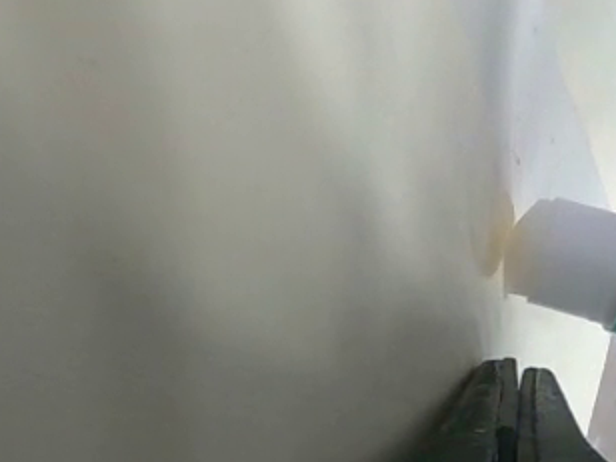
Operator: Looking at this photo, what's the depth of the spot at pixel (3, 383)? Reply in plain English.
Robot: Measured from the camera, the spot at pixel (3, 383) is 6.1 centimetres away.
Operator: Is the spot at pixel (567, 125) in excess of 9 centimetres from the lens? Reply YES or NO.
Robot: YES
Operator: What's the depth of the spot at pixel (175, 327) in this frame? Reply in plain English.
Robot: The spot at pixel (175, 327) has a depth from the camera of 7.5 centimetres.
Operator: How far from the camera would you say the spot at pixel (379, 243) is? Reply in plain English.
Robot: The spot at pixel (379, 243) is at a depth of 10.3 centimetres.
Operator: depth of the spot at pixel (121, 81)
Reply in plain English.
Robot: From the lens, the spot at pixel (121, 81) is about 6.5 centimetres away.
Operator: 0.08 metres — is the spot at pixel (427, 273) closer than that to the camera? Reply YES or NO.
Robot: NO
